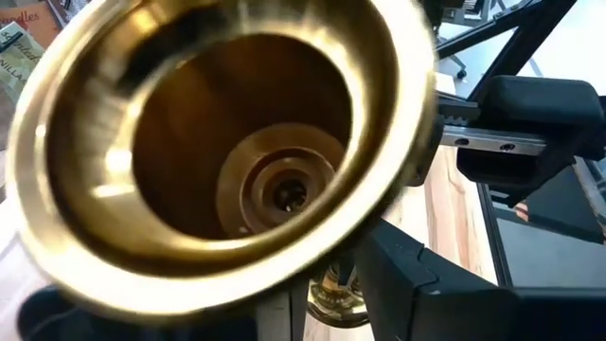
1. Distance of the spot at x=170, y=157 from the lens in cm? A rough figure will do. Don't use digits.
Ten centimetres.
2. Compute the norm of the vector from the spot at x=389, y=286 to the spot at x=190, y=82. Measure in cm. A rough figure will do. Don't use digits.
Eight centimetres.
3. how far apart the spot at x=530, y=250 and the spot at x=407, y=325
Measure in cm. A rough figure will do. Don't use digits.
One hundred seventy-eight centimetres.
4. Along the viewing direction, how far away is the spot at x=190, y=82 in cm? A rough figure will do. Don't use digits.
Ten centimetres.
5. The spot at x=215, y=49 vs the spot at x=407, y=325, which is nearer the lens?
The spot at x=407, y=325.
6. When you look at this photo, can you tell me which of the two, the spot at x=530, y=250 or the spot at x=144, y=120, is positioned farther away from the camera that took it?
The spot at x=530, y=250.
